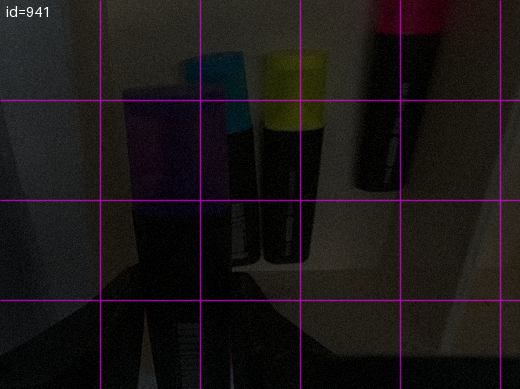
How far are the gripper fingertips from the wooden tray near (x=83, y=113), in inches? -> 2.6
